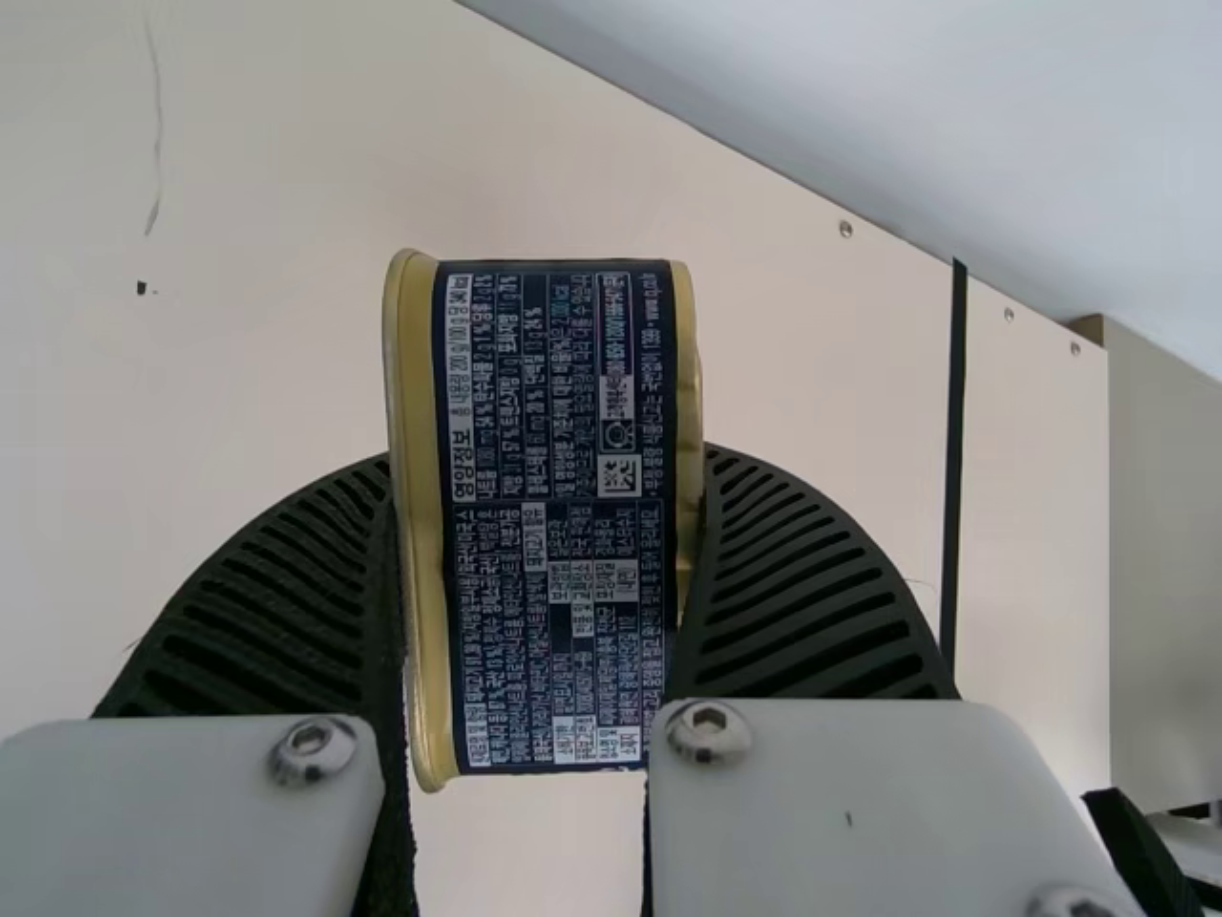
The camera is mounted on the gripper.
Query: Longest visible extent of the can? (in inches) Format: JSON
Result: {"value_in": 3}
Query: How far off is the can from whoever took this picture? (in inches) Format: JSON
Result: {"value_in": 5}
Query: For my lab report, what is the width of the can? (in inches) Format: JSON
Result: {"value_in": 2}
